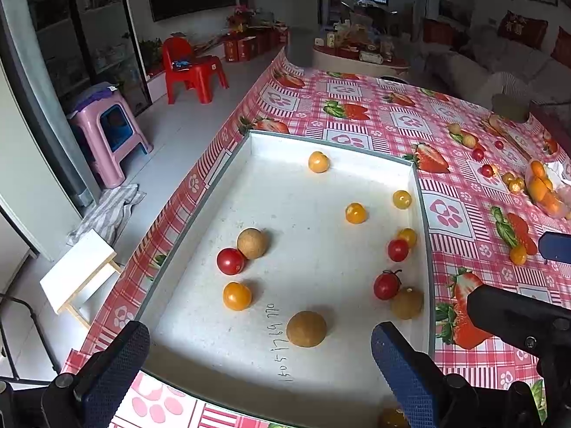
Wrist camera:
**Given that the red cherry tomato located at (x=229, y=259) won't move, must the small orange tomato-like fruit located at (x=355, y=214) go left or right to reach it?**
left

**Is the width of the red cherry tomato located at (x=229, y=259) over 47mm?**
No.

